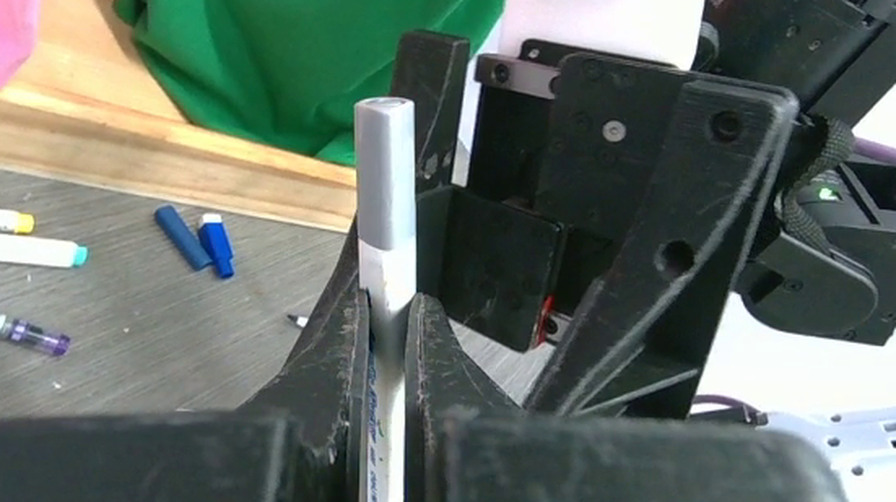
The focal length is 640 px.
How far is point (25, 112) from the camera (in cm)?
29.7
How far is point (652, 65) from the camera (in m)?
0.163
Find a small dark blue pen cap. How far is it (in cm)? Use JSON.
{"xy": [176, 231], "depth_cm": 36.5}
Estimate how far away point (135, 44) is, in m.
0.427
